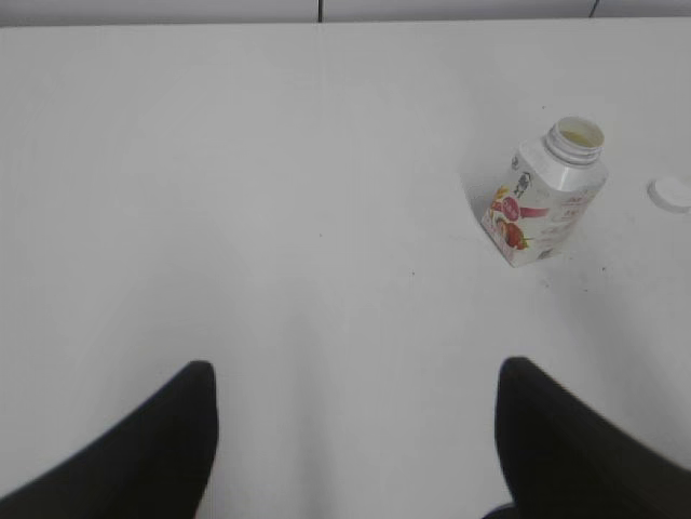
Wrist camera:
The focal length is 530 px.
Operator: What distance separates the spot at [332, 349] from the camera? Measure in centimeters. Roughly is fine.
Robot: about 37cm
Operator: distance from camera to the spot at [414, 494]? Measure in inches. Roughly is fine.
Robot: about 13in
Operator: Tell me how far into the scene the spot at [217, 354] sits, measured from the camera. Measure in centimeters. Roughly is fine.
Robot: about 37cm
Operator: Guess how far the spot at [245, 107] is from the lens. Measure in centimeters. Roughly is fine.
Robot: about 53cm
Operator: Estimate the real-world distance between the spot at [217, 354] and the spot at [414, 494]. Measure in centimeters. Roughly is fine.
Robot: about 16cm
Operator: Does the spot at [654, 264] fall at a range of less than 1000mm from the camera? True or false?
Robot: true
